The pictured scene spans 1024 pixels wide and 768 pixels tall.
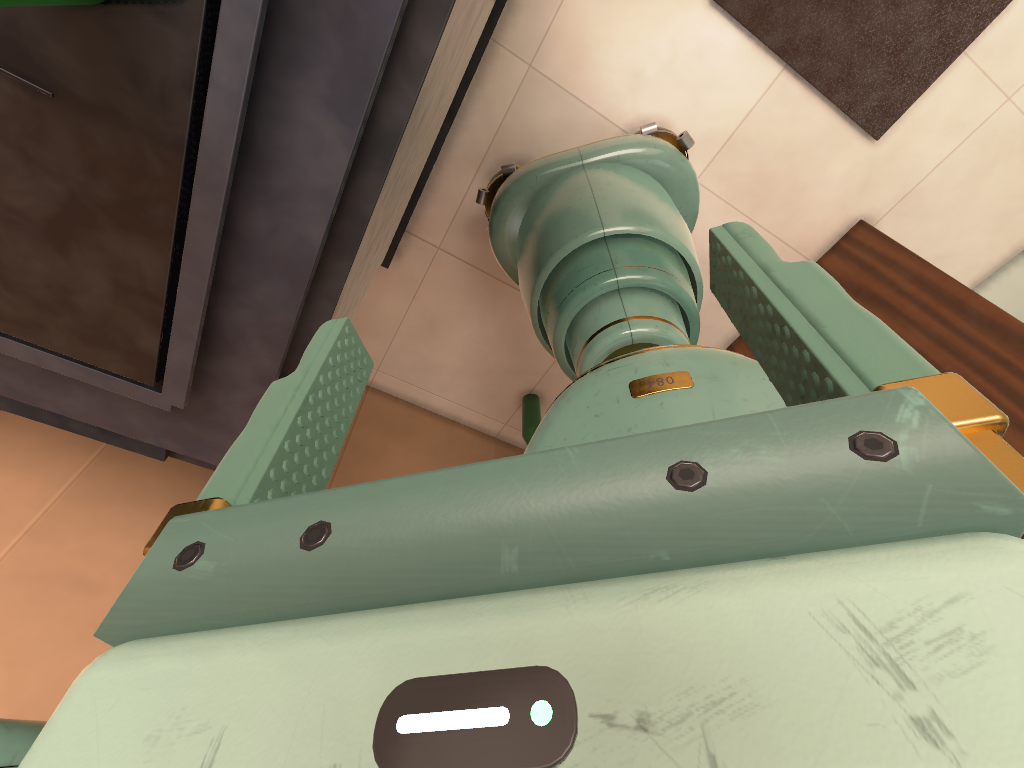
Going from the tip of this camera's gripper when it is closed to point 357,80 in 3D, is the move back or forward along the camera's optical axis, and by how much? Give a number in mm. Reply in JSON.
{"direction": "forward", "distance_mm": 220}

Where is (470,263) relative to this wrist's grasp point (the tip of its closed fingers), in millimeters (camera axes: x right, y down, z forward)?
(-124, -323, 1240)

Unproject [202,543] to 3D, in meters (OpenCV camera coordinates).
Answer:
(-0.046, 0.024, 0.072)

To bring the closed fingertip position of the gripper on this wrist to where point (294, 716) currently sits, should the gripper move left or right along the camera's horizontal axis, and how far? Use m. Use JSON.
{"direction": "left", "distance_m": 0.026}

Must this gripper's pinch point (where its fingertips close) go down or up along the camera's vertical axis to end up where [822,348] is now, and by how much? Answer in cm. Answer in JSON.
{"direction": "down", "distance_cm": 1.9}

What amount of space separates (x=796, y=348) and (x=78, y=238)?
0.562 m

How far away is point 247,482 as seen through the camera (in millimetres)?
102

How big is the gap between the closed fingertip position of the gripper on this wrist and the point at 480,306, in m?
1.349

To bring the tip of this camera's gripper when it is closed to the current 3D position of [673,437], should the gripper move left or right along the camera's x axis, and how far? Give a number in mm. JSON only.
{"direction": "right", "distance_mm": 17}

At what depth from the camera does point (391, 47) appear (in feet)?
1.207

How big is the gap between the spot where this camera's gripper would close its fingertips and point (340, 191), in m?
0.349

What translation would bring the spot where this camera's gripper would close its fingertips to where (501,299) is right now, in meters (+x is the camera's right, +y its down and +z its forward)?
(-0.036, -0.231, 1.312)

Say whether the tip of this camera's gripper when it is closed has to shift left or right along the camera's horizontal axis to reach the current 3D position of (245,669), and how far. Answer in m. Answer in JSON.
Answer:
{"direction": "left", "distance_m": 0.034}

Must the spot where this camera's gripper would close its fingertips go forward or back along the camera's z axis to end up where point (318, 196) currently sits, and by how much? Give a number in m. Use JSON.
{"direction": "forward", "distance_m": 0.275}

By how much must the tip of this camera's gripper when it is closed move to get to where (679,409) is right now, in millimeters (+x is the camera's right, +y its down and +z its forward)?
(150, 49, 293)

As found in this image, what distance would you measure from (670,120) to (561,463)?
132.0 centimetres

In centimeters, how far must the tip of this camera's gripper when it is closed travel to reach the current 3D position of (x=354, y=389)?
5.9

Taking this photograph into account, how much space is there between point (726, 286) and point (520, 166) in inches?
44.76

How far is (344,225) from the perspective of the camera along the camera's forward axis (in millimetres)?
460

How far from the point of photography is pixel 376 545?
0.063 meters
